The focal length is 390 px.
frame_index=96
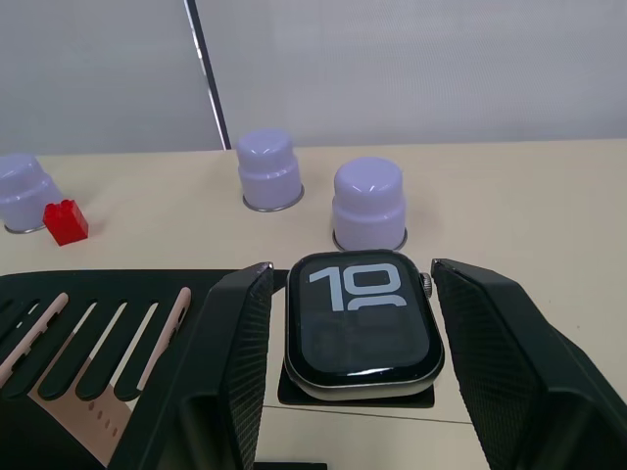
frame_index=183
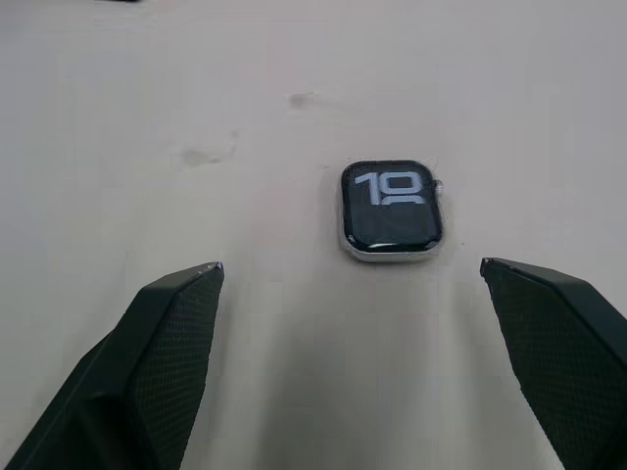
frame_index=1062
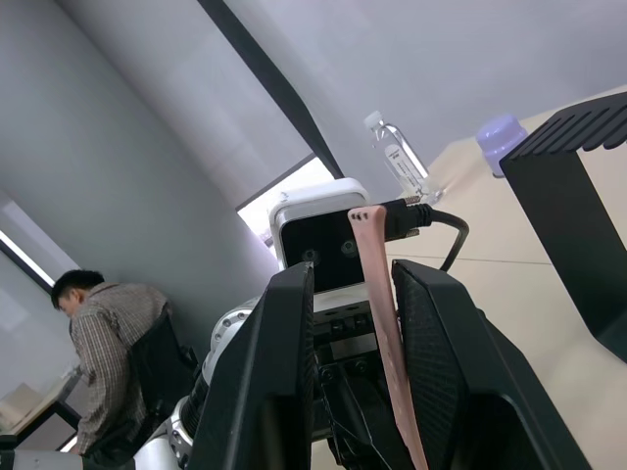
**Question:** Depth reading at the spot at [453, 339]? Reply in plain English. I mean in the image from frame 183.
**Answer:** It's about 4.3in away.

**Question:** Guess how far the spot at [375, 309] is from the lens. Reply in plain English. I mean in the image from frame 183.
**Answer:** The spot at [375, 309] sits about 4.5in away.

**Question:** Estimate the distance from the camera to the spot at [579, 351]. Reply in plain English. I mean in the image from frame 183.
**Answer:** Its depth is about 2.6in.

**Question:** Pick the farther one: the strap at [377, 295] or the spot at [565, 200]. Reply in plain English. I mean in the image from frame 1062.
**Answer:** That's the spot at [565, 200].

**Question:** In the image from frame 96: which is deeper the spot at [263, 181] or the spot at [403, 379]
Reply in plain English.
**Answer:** The spot at [263, 181].

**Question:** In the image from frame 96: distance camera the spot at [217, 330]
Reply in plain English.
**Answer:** 2.6in, roughly.

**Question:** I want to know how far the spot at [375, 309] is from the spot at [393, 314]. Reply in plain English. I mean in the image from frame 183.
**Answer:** approx 0.2in

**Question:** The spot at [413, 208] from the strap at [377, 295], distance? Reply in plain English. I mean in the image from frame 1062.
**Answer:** They're about 3.7in apart.

